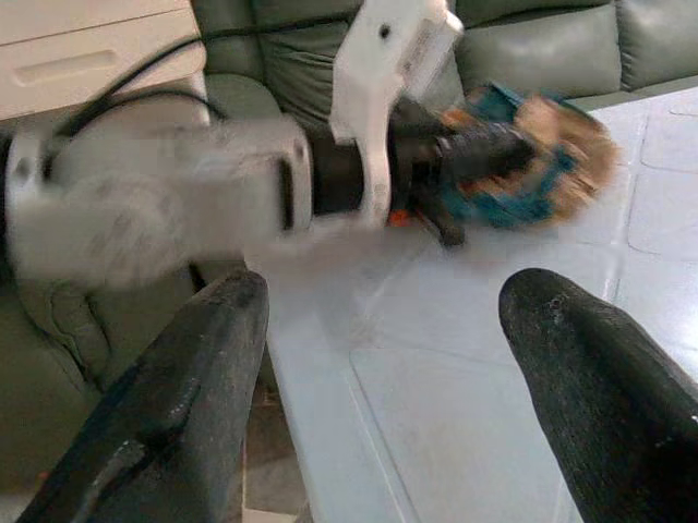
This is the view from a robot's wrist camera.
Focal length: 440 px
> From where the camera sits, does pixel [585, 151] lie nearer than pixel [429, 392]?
No
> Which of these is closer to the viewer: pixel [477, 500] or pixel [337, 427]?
Pixel [477, 500]
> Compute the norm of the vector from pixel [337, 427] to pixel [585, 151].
0.247 m
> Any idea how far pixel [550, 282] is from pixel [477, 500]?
0.101 m
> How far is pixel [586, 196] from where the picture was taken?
0.291 m
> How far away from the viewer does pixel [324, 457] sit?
0.170 m
